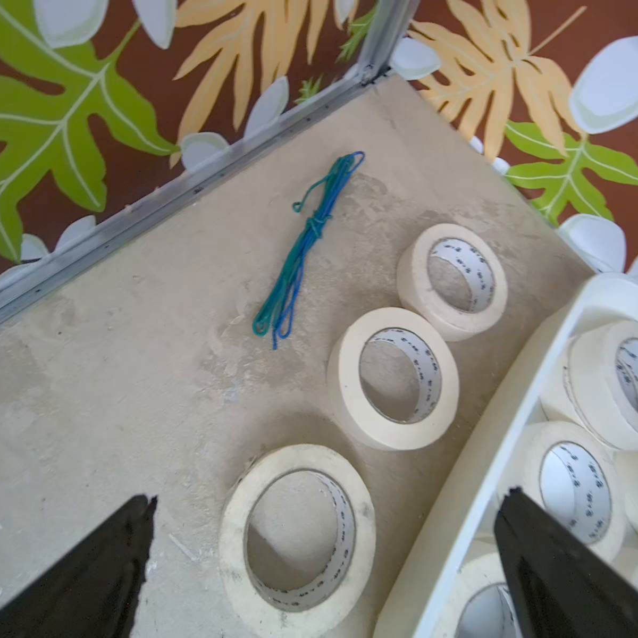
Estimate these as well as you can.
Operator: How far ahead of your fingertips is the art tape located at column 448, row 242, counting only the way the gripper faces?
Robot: Around 31.7cm to go.
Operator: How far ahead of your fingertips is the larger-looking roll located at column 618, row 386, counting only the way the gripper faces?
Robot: Around 20.3cm to go.
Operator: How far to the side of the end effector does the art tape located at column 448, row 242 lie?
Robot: Maybe 12.6cm right.
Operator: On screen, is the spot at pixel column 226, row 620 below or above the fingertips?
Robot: In the photo, the spot at pixel column 226, row 620 is below the fingertips.
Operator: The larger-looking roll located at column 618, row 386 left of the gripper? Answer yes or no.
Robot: no
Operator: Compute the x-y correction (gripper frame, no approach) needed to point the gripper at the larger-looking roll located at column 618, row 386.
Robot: Move the gripper 26.4cm right and 11.7cm down.
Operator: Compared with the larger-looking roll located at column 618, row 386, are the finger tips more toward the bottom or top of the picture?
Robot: The finger tips are nearer the bottom of the picture than the larger-looking roll located at column 618, row 386.
